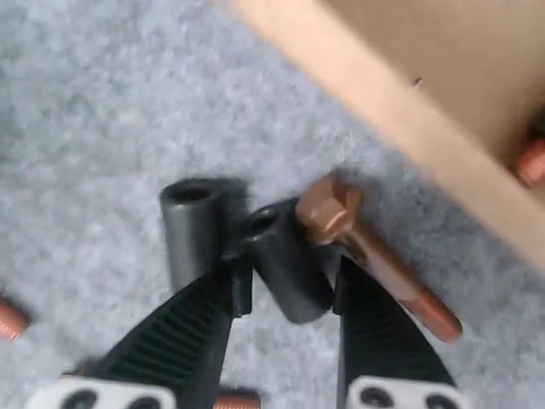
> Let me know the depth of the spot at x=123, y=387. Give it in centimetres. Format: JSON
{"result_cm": 7.3}
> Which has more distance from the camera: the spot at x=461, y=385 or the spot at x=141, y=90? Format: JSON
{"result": "spot at x=461, y=385"}
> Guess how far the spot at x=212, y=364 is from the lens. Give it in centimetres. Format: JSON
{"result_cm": 9.4}
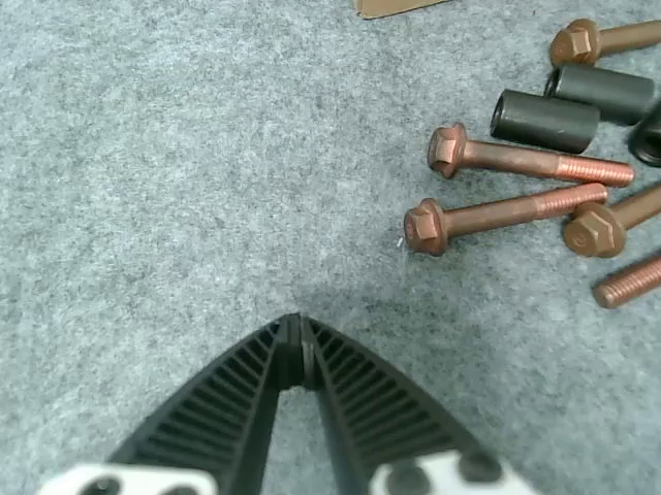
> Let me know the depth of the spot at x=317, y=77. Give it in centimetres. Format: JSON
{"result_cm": 19.6}
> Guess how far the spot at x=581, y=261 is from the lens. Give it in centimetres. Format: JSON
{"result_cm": 16.9}
